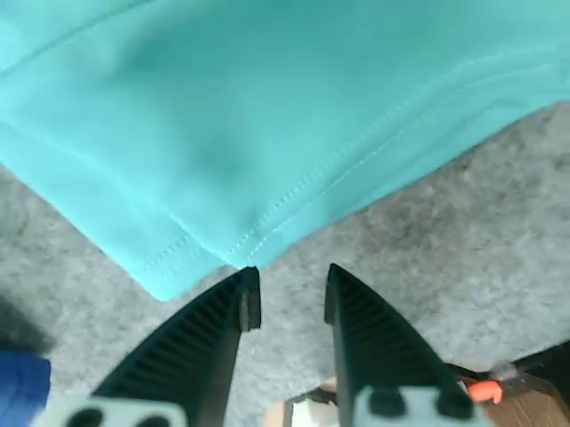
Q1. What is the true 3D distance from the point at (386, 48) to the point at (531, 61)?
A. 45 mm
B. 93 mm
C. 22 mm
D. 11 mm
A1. A

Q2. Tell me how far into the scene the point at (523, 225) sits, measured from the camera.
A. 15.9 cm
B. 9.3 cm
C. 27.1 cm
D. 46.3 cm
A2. A

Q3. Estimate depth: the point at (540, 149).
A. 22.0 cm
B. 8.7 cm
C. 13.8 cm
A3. C

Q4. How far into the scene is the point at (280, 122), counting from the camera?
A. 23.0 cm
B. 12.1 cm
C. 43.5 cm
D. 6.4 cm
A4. B

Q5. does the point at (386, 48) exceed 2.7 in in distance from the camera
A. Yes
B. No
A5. A

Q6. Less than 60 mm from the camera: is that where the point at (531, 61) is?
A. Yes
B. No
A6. B

